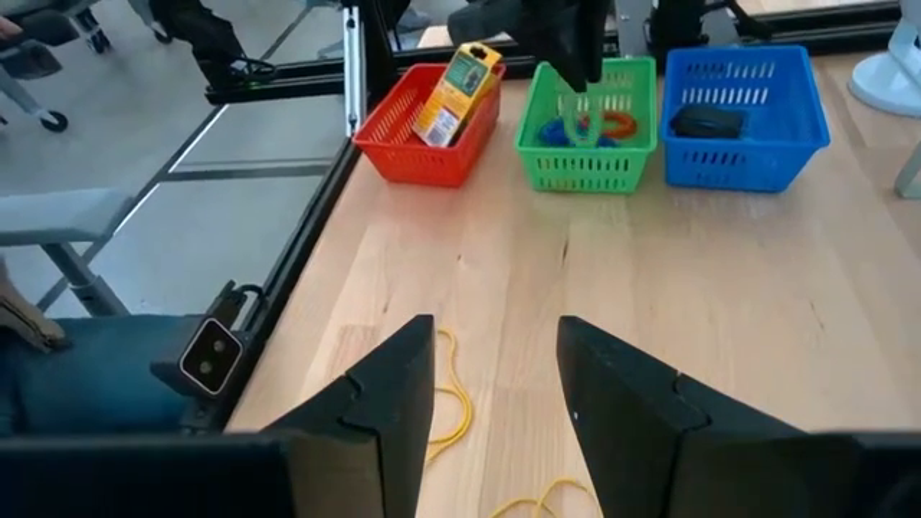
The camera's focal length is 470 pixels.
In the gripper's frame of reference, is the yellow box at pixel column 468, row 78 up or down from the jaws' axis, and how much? 6 centimeters up
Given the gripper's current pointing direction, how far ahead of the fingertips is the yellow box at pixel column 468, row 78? 41 centimeters
